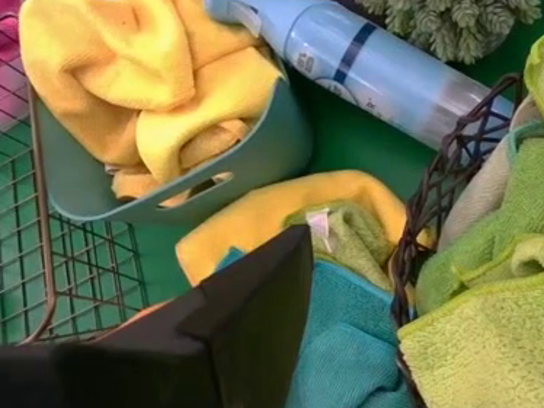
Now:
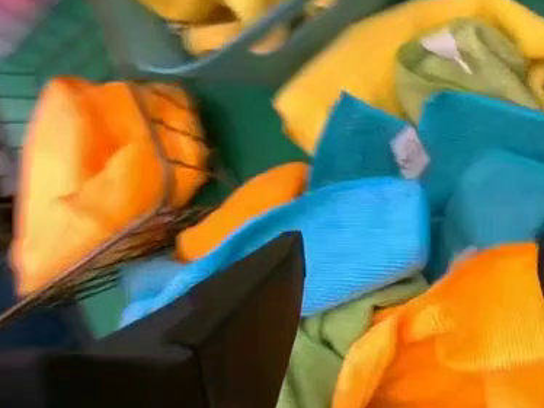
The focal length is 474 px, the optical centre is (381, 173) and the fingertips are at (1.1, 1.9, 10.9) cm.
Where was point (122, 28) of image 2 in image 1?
[47, 173]
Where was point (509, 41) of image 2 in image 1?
[379, 225]
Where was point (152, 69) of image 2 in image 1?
[65, 214]
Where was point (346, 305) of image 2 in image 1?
out of view
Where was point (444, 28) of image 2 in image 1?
[324, 207]
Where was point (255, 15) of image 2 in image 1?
[166, 176]
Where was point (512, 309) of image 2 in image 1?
out of view
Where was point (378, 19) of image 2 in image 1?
[276, 189]
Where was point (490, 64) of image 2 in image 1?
[351, 246]
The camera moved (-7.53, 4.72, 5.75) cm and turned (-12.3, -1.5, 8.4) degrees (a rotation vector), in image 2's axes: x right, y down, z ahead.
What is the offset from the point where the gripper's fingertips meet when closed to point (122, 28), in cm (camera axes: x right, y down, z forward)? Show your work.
Match in image 1: (47, 173)
Lens distortion: small
Without the rotation = (47, 173) rotated by (12.3, 1.5, -8.4) degrees = (57, 119)
Parallax in y = 119 - 28 = 91 px
Pixels from centre = 119 - 173 = -54 px
Depth = (focal length × move down - pixels from centre × move ahead) / parallax = (474 × 4.72 - (-54) × 5.75) / 91 = (2237.28 - (-310.5)) / 91 = 2547.78 / 91 = 28.0 cm
Right of the camera = (x - centre x) × depth / focal length = (122 - 381) × 28.0 / 474 = -15.3 cm
Down from the camera = (y - centre y) × depth / focal length = (28 - 173) × 28.0 / 474 = -8.6 cm
Offset = (right, down, depth) - fingertips = (-15.3, -8.6, 28.0) - (1.1, 1.9, 10.9) = (-16.4, -10.5, 17.1) cm
Is that point where the fingertips would close? no
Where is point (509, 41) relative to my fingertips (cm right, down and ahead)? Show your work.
Match in image 1: (379, 225)
Lens distortion: small
Without the rotation = (379, 225) rotated by (12.3, 1.5, -8.4) degrees = (392, 122)
Parallax in x = 392 - 509 = -117 px
Pixels from centre = 392 - 381 = 11 px
Depth = (focal length × move right - pixels from centre × move ahead) / parallax = (474 × (-7.53) - 11 × 5.75) / (-117) = (-3569.22 - 63.25) / (-117) = -3632.47 / (-117) = 31.0 cm
Right of the camera = (x - centre x) × depth / focal length = (509 - 381) × 31.0 / 474 = 8.4 cm
Down from the camera = (y - centre y) × depth / focal length = (41 - 173) × 31.0 / 474 = -8.6 cm
Offset = (right, down, depth) - fingertips = (8.4, -8.6, 31.0) - (1.1, 1.9, 10.9) = (7.3, -10.5, 20.1) cm
Is that point where the fingertips would close? no
